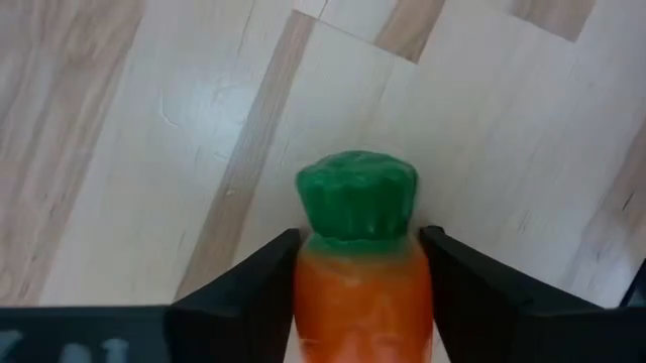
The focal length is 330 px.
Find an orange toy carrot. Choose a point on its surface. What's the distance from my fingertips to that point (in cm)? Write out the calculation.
Where the fingertips would meet: pixel (356, 242), depth ≈ 11.0 cm
Orange toy carrot: pixel (361, 297), depth ≈ 7.9 cm
Forward = object depth - fingertip depth = 7.9 - 11.0 = -3.1 cm
Right of the fingertips ≈ -0.1 cm
Down from the fingertips ≈ 0.8 cm
Straight-line distance = sqrt(forward^2 + right^2 + down^2) = sqrt((-3.1)^2 + (-0.1)^2 + 0.8^2) = 3.2 cm
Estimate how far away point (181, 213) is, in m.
0.111
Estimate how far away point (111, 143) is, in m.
0.109
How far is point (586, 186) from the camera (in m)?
0.106
